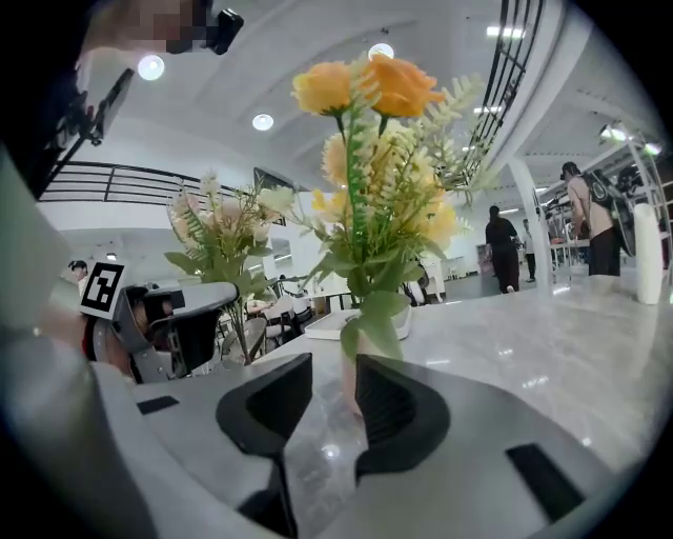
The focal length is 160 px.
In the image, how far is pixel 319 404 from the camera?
235 millimetres

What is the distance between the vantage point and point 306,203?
13.558 feet

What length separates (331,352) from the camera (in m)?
0.423

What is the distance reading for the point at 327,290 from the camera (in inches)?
73.80
